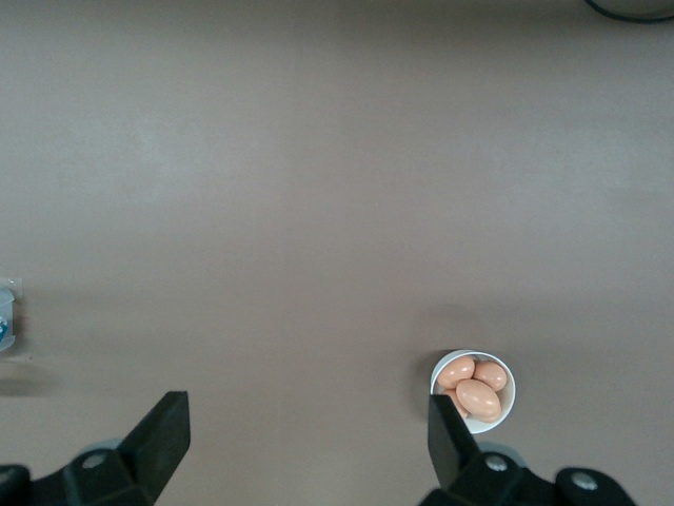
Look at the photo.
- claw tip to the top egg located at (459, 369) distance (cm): 45
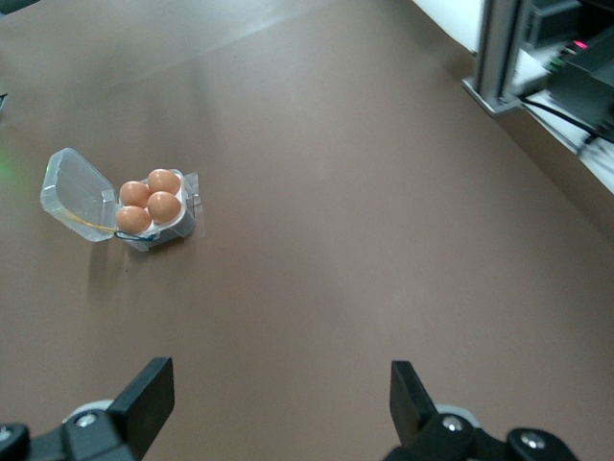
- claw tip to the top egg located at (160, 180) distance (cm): 41
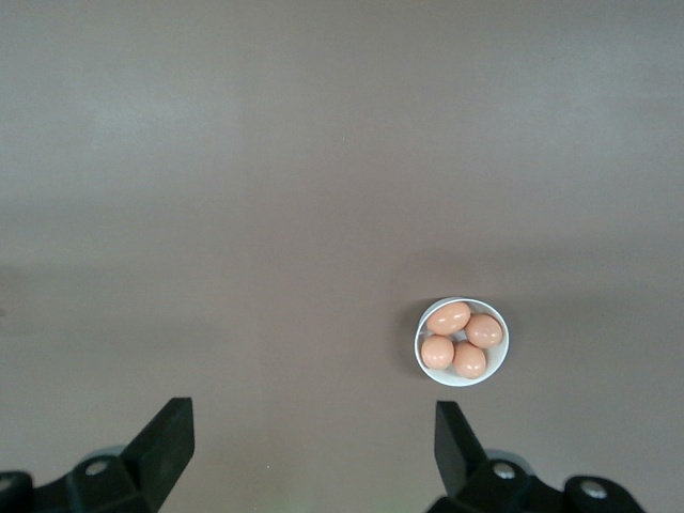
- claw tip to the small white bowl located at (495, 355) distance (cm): 42
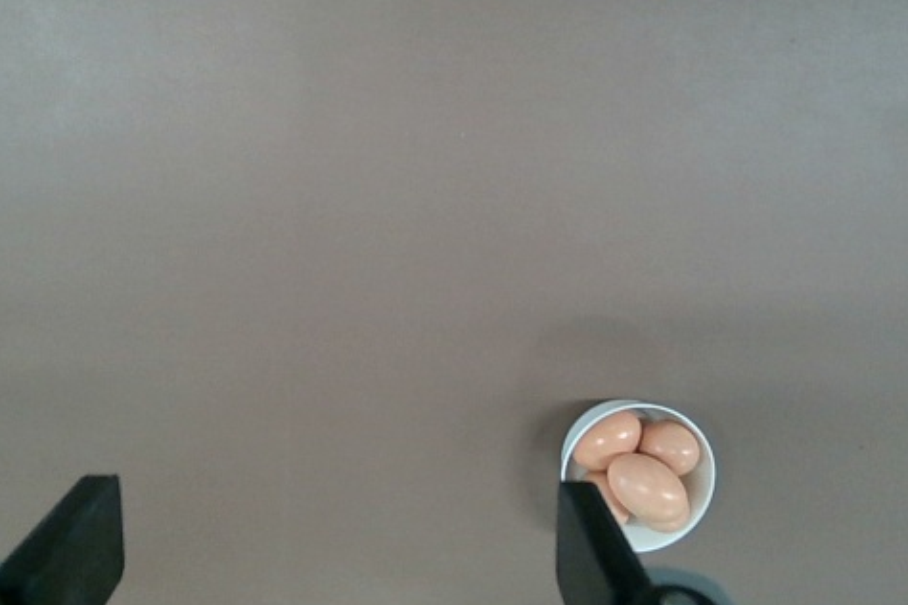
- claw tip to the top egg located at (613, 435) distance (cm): 45
